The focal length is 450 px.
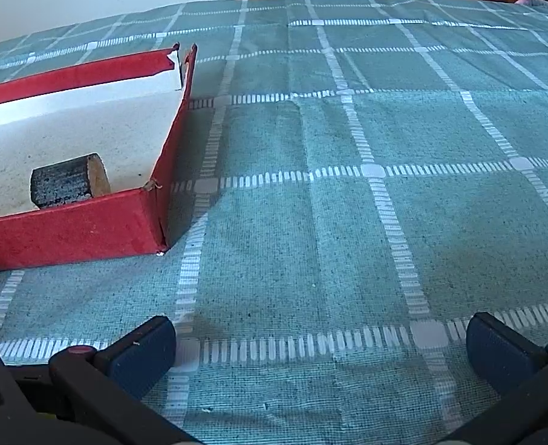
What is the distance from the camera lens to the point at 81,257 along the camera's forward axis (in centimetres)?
19.2

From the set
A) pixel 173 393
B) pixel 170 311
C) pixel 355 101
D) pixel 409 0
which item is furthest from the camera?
pixel 409 0

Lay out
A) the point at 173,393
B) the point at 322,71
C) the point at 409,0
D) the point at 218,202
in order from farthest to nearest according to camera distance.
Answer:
1. the point at 409,0
2. the point at 322,71
3. the point at 218,202
4. the point at 173,393

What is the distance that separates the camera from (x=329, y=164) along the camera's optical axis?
0.24 m

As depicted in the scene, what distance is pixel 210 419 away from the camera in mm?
134

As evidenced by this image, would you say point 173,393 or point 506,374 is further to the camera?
point 173,393

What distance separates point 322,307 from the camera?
16.7 cm

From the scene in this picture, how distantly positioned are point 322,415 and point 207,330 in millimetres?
53

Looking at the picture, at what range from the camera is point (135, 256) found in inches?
7.75

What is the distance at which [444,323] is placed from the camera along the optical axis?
0.15m

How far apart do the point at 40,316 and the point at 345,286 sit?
0.13 m

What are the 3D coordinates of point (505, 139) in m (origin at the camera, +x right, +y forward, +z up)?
(0.145, 0.256, 0.052)

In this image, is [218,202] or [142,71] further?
[142,71]

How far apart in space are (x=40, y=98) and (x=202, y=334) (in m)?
0.27

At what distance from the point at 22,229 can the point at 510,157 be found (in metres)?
0.26

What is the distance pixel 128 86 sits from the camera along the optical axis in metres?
0.33

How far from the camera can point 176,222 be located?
213 millimetres

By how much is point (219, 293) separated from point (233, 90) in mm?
205

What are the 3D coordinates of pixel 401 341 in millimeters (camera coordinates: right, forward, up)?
(44, 151, -42)

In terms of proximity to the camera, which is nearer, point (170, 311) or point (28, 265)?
point (170, 311)

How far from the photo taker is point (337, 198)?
0.716ft

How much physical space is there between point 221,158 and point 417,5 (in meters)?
0.44

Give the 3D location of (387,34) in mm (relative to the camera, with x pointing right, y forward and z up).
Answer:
(115, 434, 196)
